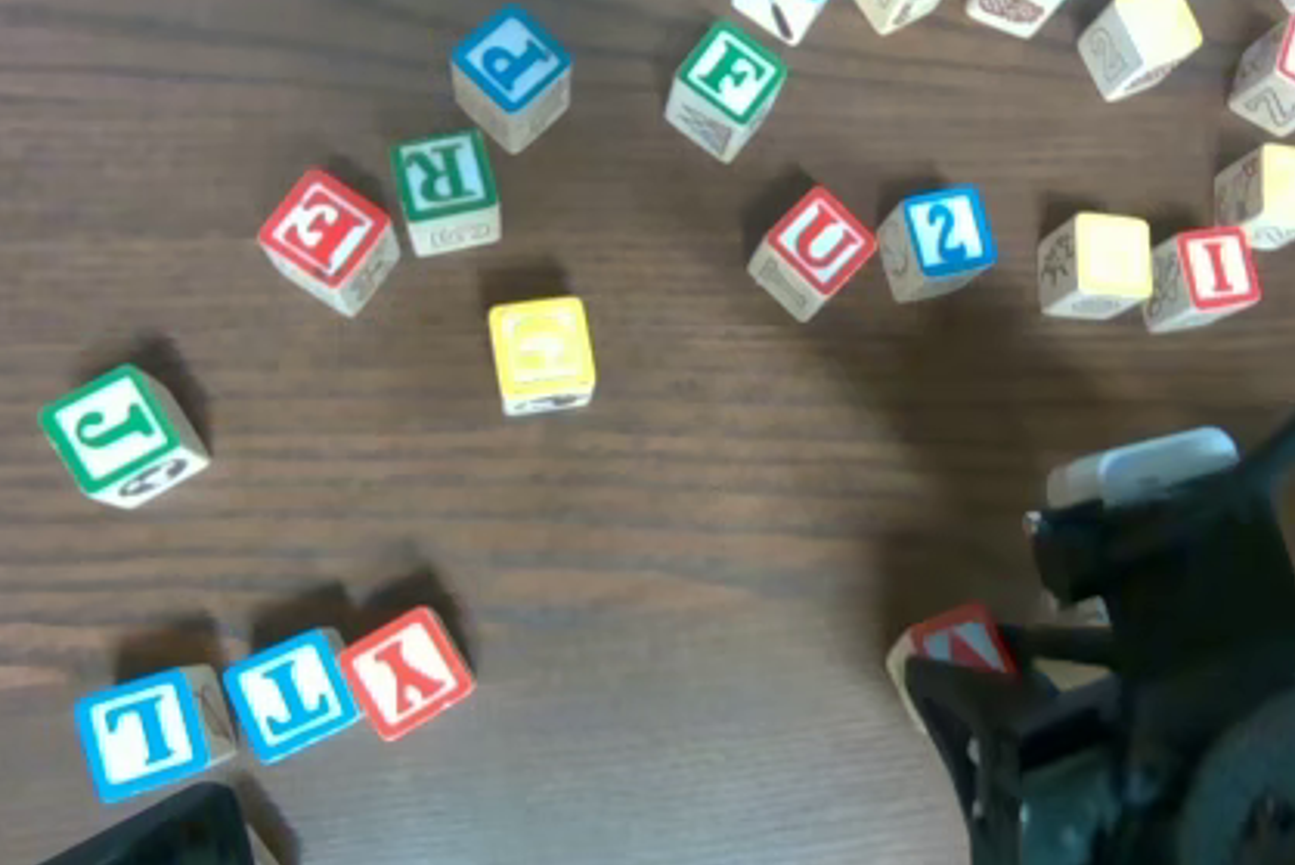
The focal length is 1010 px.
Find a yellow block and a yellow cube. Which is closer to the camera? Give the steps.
Yellow block: at (1113, 237), depth: about 37.0 cm
Yellow cube: at (543, 348), depth: about 32.2 cm
Comparison: 32.2 < 37.0
Closer to the camera: yellow cube
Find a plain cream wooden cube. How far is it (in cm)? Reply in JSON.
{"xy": [1141, 35], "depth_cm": 38.5}
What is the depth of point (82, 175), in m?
0.33
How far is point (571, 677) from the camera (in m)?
0.34
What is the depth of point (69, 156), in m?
0.33
